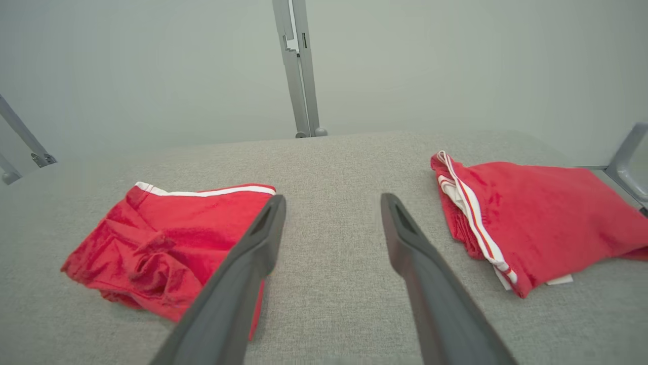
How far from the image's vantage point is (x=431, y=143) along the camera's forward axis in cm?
40.4

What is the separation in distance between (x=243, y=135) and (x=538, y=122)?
85.2 cm

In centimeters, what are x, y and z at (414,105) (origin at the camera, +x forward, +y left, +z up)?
(66.7, -24.8, 20.6)

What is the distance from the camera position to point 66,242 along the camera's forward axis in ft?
0.988

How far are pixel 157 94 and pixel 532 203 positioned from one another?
2.753 feet

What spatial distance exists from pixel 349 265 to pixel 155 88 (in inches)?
28.46

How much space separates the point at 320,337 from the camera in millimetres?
200

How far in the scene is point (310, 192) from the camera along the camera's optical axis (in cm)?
32.6

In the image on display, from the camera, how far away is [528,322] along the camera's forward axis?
0.641 ft

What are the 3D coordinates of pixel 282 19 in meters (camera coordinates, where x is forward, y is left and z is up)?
(0.556, 0.090, 0.368)

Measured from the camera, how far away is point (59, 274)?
10.46 inches

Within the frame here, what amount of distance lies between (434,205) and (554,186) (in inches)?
4.99

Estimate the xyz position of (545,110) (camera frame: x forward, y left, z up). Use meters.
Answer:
(0.656, -0.612, 0.194)

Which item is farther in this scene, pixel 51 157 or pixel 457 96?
pixel 51 157

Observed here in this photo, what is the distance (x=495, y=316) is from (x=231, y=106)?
71.2cm

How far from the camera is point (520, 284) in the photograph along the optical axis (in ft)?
0.644

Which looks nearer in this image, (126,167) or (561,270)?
(561,270)

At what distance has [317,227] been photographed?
28.1cm

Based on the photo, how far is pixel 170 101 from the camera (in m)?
0.686

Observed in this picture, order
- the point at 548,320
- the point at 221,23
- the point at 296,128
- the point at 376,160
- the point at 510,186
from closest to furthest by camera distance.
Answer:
the point at 548,320 → the point at 510,186 → the point at 376,160 → the point at 221,23 → the point at 296,128

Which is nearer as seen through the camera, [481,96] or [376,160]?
[376,160]

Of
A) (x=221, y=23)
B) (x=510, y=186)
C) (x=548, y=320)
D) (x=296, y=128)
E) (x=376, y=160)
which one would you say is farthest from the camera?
(x=296, y=128)

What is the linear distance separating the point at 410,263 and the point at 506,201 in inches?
9.63
